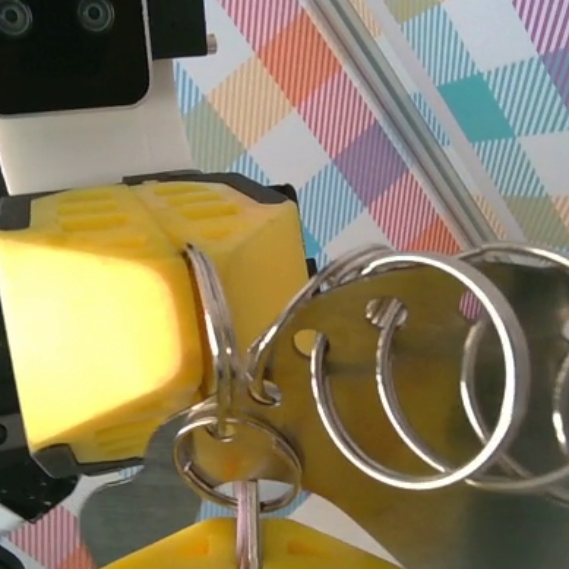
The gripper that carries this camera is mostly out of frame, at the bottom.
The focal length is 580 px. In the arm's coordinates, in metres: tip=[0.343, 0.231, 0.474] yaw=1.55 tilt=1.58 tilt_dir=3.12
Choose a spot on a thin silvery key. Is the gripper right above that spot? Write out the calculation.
Thin silvery key: at (246, 515)
Spot straight below the gripper: (249, 550)
Error right in the image ≈ 0.008 m
Error up in the image ≈ -0.008 m (as if seen from straight overhead; perspective puts the point's pixel above the landing spot)
Image right, in the arm's axes = (cos(yaw), sin(yaw)) = (cos(1.55), sin(1.55)) = (0.021, 1.000)
Image up, in the arm's axes = (-sin(yaw), cos(yaw)) = (-1.000, 0.021)
Move = error right × image right + error up × image up = 0.008 × (0.021, 1.000) + (-0.008) × (-1.000, 0.021) = (0.008, 0.008) m
Goal = tip + move = (0.343, 0.231) + (0.008, 0.008) = (0.351, 0.239) m
Length of the move = √(0.008² + 0.008²) = 0.011 m
Lined up (within 0.02 m)? 0.011 < 0.02, so yes
